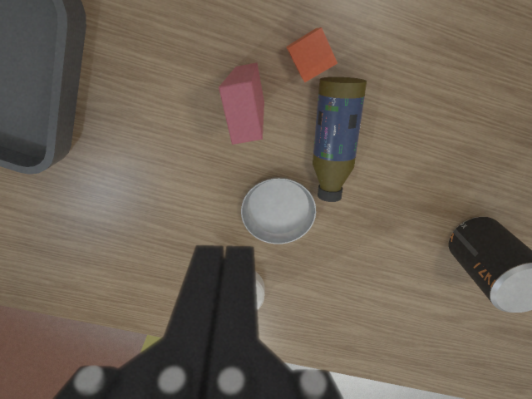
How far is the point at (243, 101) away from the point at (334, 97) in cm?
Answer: 13.6
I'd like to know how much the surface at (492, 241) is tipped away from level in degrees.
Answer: 90
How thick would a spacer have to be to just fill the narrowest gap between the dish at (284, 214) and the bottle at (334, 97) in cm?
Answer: 0.7
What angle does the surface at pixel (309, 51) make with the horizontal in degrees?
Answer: 0
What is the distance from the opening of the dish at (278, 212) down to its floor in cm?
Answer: 1.4
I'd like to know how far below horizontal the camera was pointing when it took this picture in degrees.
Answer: 63
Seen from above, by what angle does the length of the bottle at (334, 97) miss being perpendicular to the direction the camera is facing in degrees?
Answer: 89
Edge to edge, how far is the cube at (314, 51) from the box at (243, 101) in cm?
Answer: 3.6
